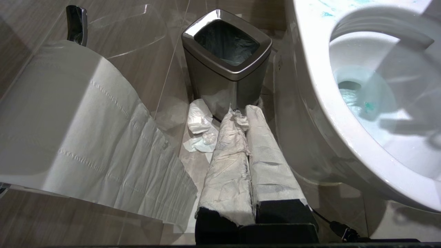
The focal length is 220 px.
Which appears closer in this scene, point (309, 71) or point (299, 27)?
point (309, 71)

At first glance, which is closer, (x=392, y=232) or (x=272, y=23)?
(x=392, y=232)

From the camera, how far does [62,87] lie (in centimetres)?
14.0

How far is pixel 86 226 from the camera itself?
29.7 cm

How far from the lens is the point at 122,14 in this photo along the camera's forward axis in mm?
332

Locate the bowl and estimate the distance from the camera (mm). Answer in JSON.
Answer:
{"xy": [310, 104], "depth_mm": 395}

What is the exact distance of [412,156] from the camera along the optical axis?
447 millimetres

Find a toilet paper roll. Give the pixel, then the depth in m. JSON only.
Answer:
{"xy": [69, 120], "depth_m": 0.137}

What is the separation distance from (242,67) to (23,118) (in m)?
0.46

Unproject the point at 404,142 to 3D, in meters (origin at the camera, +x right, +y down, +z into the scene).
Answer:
(0.388, 0.032, 0.472)

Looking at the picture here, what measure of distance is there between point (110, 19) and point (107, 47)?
0.04 metres

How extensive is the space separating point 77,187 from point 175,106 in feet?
1.71

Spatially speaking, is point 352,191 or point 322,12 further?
point 352,191

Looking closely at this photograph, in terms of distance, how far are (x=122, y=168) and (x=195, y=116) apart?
582 mm

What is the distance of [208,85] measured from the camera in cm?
64.9

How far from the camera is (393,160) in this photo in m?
0.31

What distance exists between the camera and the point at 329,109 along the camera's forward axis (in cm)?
34.7

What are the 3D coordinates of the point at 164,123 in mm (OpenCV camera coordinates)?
(-143, -10, 574)

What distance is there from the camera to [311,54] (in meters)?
0.40
